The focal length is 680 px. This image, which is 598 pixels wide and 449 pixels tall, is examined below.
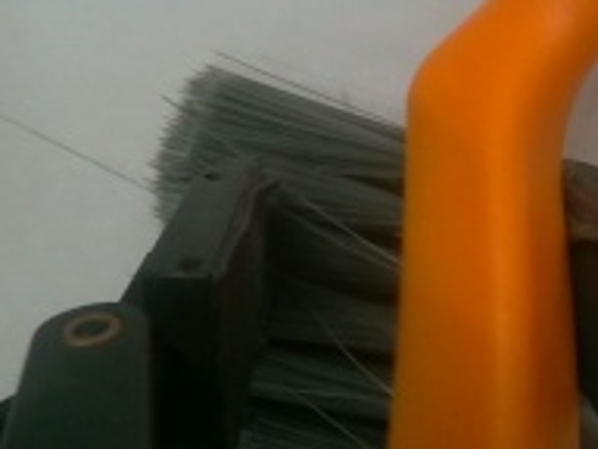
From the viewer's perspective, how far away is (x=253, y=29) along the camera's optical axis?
0.147m

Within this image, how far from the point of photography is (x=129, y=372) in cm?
6.5

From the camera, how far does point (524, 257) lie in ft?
0.263

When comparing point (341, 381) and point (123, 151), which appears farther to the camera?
point (123, 151)

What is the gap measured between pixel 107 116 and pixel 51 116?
0.016 metres

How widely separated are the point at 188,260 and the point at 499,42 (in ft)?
0.169

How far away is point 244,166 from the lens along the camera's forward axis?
0.326ft

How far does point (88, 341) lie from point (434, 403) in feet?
0.124

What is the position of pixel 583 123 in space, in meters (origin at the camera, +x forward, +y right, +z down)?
(0.115, 0.050, -0.018)

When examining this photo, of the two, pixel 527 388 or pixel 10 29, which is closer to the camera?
pixel 527 388

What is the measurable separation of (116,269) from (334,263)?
0.056 meters

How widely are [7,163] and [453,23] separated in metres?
0.105

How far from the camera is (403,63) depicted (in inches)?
5.19

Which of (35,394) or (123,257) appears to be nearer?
(35,394)

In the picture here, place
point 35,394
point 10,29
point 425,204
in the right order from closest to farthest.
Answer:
point 35,394 < point 425,204 < point 10,29

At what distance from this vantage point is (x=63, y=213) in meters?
0.149

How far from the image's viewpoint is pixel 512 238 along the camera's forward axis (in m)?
0.081

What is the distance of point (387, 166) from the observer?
0.107 m

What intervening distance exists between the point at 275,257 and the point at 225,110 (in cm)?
4.8

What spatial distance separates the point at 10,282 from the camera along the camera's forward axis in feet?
0.485

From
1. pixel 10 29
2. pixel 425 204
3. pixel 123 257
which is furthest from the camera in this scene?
pixel 10 29

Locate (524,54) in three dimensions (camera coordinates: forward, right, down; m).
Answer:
(0.089, 0.031, -0.023)

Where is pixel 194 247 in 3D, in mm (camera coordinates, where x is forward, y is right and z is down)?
(78, -12, 2)
